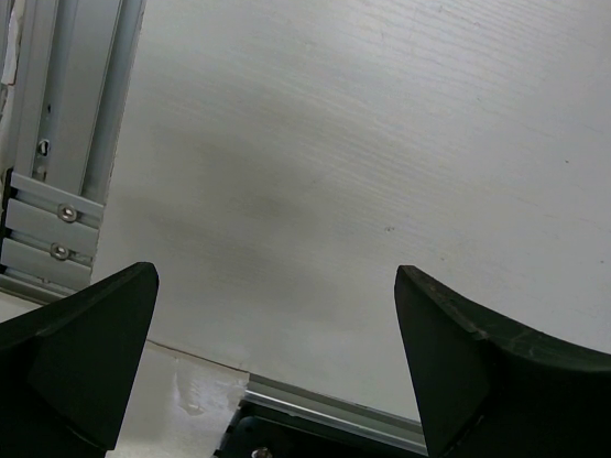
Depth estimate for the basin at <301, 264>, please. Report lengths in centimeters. I don't see any basin in this image.
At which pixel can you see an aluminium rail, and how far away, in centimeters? <67, 122>, 23.5 cm
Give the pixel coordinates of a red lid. I'd need a view that shows the red lid, and this one doesn't.
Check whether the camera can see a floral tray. no
